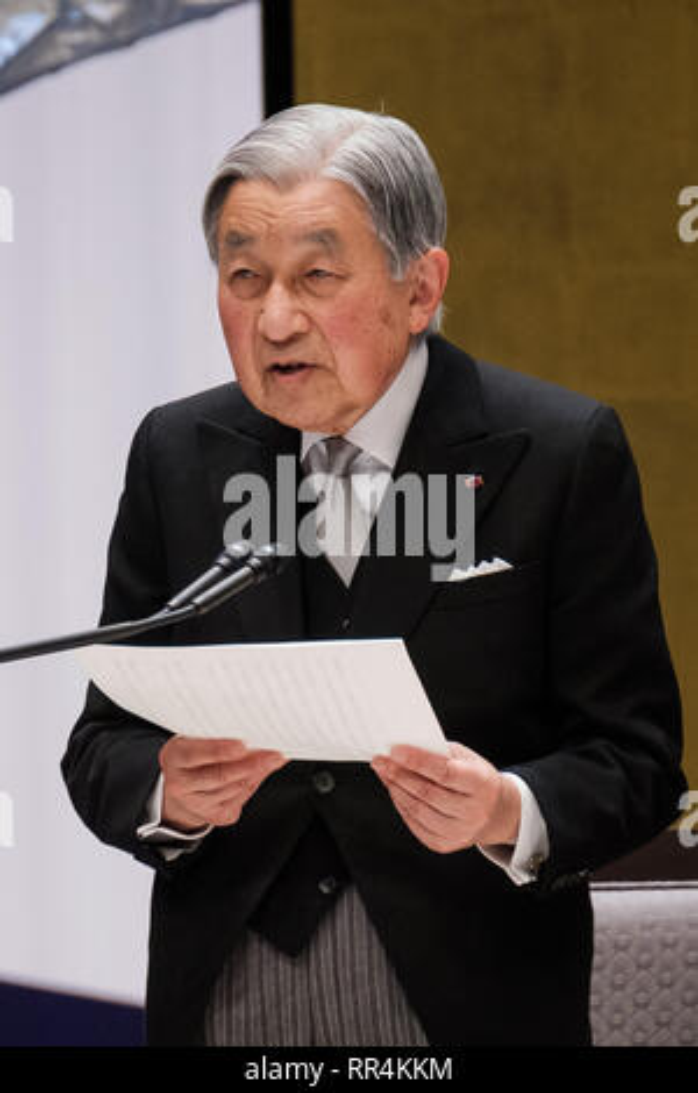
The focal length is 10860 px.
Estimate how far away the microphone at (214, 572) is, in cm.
796.3
